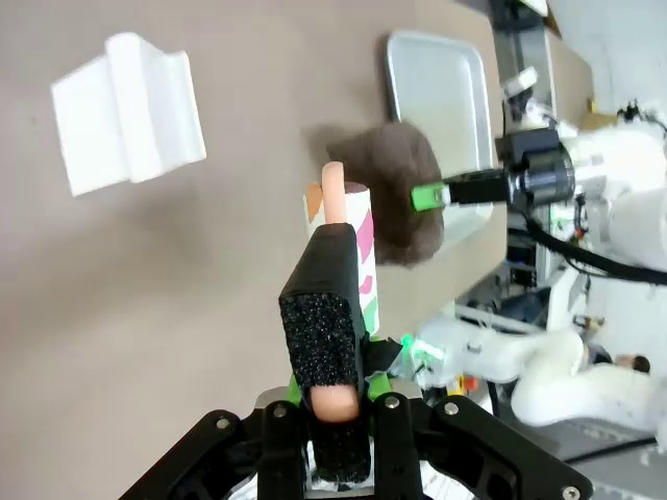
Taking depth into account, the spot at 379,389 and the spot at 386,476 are four centimetres apart.
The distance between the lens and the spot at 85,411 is thirty-one centimetres.
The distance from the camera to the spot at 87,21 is twenty-four centimetres.
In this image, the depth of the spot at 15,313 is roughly twenty-five centimetres.
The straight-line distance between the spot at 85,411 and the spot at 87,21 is thirty-eight centimetres.
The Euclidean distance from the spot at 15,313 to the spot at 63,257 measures seven centimetres.
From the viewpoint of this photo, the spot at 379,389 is twelve centimetres away.
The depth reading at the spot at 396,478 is eight centimetres.
